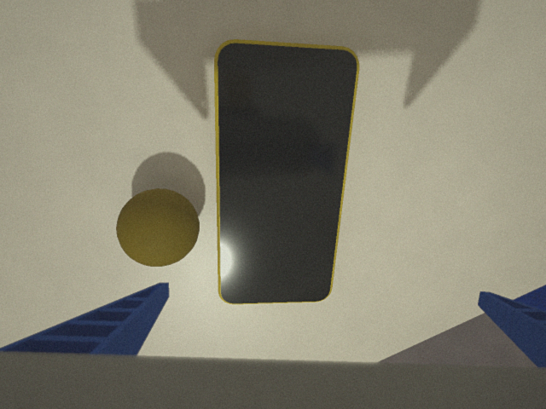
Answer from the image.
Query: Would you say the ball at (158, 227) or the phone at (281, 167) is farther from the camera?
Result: The phone
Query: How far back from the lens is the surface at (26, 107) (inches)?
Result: Approximately 6.5 in
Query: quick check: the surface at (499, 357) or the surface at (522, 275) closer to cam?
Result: The surface at (522, 275)
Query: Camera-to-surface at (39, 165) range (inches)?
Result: Approximately 6.9 in
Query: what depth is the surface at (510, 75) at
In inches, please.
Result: Approximately 7.3 in
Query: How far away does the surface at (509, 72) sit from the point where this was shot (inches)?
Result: Approximately 7.2 in
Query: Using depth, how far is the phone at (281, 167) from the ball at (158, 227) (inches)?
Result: Approximately 2.9 in
